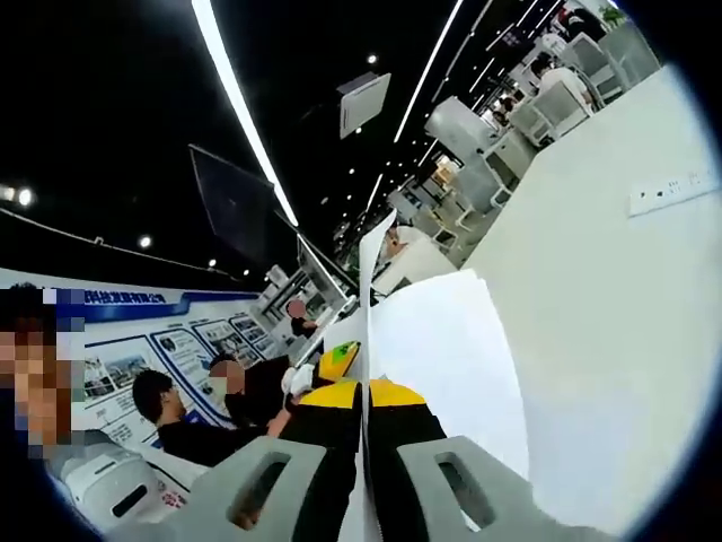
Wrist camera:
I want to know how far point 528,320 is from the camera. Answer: approximately 24 cm
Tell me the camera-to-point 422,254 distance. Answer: approximately 199 cm
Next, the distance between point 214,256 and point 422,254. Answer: approximately 346 cm
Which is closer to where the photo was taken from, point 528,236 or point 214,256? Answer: point 528,236
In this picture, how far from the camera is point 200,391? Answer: approximately 159 cm
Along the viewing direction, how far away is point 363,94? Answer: approximately 250 cm
